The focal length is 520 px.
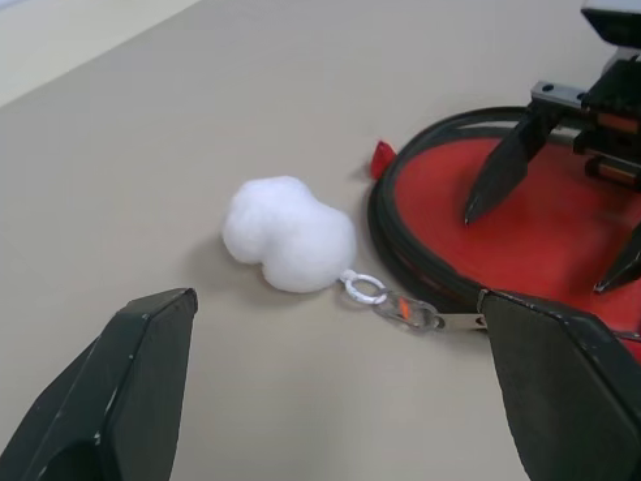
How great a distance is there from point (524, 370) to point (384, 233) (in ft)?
0.60

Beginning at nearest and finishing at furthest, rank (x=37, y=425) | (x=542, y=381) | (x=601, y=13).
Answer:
(x=37, y=425)
(x=542, y=381)
(x=601, y=13)

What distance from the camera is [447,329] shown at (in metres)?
0.24

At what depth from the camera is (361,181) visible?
32.0cm

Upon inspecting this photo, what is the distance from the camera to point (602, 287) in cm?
21.9

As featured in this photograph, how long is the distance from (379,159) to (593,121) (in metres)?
0.11

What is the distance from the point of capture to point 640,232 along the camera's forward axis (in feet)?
0.73

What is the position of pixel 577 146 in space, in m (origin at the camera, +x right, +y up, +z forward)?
(0.136, 0.049, 0.277)

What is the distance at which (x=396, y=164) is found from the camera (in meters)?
0.30

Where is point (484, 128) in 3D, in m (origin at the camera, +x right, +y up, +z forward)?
(0.104, 0.071, 0.332)

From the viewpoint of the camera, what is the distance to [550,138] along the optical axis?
12.56 inches

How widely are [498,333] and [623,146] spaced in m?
0.21

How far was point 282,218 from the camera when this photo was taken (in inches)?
9.29

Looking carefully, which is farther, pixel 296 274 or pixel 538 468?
pixel 296 274

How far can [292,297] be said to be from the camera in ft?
0.83

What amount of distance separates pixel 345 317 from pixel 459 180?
0.11 m

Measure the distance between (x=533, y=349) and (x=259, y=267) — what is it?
7.68 inches

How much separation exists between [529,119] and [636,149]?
53 millimetres

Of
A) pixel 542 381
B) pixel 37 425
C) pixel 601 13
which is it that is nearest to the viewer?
pixel 37 425

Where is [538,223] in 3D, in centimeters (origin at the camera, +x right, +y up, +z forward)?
(11.2, 0.8, 26.8)

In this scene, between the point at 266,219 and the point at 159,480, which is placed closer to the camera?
the point at 159,480

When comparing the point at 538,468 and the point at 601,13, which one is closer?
the point at 538,468

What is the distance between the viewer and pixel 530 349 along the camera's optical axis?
0.276 feet
